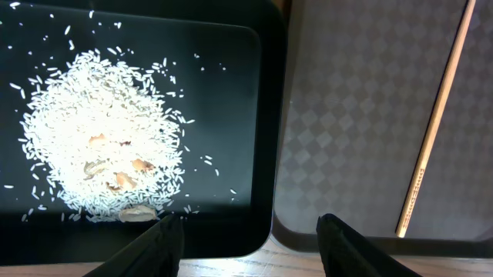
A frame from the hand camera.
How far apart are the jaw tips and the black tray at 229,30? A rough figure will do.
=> roughly 16 centimetres
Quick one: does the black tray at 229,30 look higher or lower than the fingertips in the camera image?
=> higher
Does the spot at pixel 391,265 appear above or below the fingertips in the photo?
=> below
